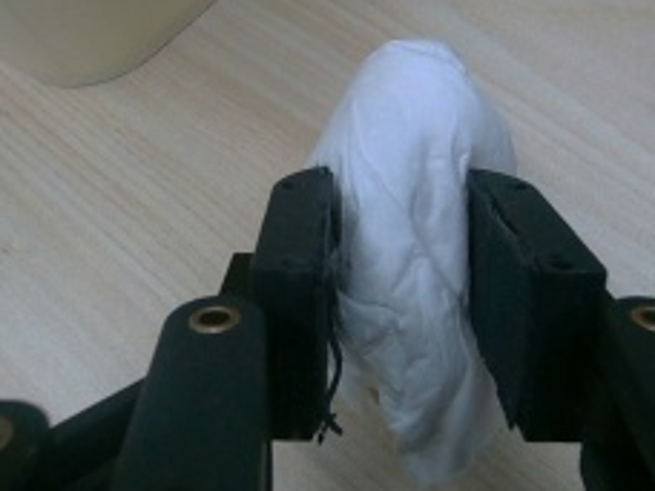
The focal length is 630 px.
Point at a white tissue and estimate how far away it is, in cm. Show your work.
Position in the image: (417, 127)
Edge pixels: (412, 41), (412, 472)
Apparent span = 472 - 41 = 431 px
Actual span ~ 7.3 cm
Depth = focal length * actual span / apparent span = 630 * 7.3 / 431 = 10.7 cm
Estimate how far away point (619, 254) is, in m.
0.13
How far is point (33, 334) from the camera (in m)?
0.13
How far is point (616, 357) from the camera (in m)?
0.07
